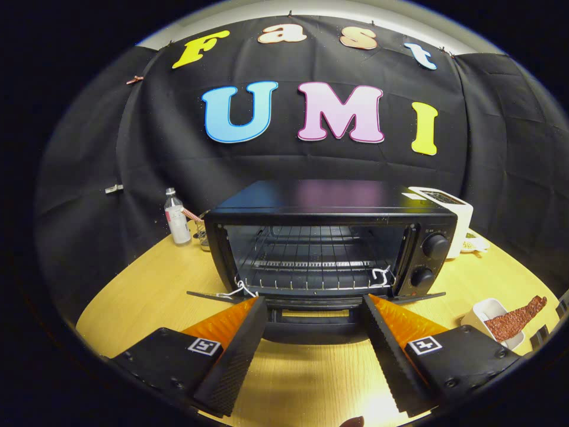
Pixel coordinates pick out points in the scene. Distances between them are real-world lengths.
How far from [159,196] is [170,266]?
0.504m

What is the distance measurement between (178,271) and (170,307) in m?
0.135

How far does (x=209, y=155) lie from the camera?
734mm

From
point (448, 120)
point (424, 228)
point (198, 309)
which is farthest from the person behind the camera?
point (448, 120)

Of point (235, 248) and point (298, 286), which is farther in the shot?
point (298, 286)

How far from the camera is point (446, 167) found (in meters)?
0.717

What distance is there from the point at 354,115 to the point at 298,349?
0.869 metres

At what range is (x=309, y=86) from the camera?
2.080 feet

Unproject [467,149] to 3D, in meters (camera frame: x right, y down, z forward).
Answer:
(1.000, -0.446, 0.657)

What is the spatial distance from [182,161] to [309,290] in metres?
0.766

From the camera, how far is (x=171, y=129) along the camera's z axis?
679 millimetres

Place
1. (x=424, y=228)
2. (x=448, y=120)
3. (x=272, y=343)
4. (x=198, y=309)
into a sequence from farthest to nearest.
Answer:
(x=448, y=120), (x=198, y=309), (x=272, y=343), (x=424, y=228)

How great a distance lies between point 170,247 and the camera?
0.543 m

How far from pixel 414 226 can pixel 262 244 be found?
279mm

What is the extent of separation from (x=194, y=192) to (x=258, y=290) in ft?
2.146

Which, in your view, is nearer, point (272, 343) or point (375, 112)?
point (272, 343)

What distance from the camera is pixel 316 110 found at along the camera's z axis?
671mm

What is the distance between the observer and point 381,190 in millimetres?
301

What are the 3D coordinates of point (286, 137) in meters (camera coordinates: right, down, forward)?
(-0.001, -0.340, 0.711)

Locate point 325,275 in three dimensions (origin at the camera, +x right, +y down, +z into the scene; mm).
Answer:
(69, 125, 320)

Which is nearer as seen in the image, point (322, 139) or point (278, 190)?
point (278, 190)

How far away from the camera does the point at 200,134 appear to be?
70.1 cm

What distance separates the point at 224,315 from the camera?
0.107 metres
